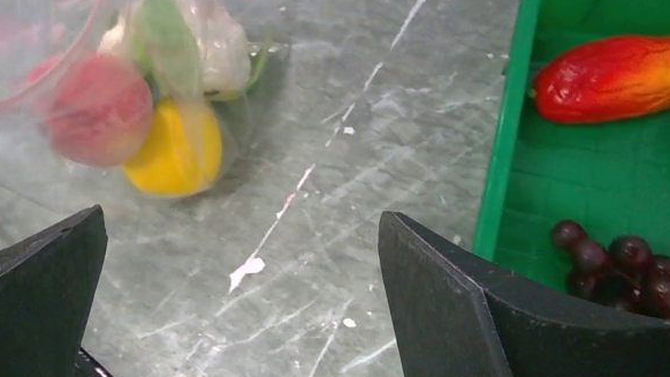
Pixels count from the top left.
gripper tip distance to the red-orange fruit at pixel [625, 75] (cm) = 28.8
the yellow-orange fruit at pixel [176, 152] left/right of gripper = left
the white-and-green vegetable at pixel [207, 46] camera depth (cm) = 34.9
